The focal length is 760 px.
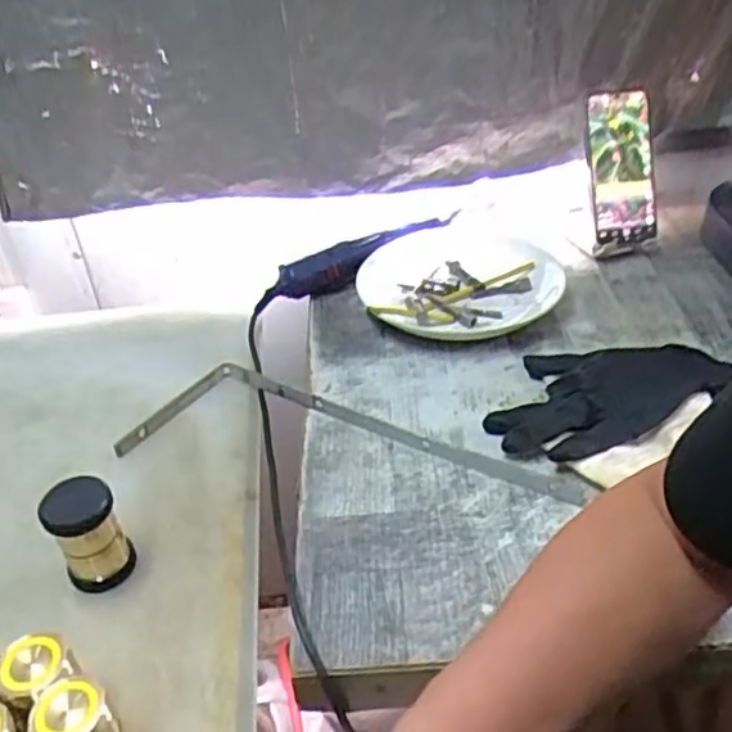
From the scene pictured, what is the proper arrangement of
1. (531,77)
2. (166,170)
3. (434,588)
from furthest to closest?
(166,170) → (531,77) → (434,588)

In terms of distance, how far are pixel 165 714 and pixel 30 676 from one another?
3.19 inches

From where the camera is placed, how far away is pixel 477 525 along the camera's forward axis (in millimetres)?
540

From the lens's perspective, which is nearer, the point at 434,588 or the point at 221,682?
the point at 221,682

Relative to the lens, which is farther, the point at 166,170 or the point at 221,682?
the point at 166,170

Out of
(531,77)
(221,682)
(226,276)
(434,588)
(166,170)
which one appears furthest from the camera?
(226,276)

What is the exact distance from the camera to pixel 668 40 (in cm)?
73.1

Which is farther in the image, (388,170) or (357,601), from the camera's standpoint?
(388,170)

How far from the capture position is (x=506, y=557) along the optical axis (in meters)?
0.516

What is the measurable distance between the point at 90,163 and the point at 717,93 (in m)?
0.655

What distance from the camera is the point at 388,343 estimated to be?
72.0cm

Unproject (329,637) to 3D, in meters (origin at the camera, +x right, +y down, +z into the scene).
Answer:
(-0.023, 0.170, 0.478)

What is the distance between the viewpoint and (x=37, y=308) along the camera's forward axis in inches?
38.12

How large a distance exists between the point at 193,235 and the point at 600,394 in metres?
0.505

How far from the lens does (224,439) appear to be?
628mm

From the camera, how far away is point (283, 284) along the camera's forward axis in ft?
2.505

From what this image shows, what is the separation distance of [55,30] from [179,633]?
541mm

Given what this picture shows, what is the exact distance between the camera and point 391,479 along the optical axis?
58.1cm

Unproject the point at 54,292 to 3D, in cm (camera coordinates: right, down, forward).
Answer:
(-38.7, -9.2, 95.1)

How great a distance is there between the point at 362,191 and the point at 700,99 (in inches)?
14.63

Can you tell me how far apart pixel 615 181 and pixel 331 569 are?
0.490 meters

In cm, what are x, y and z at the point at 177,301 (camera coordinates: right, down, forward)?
(-24.6, -8.5, 100.1)

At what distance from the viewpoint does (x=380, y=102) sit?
0.694m
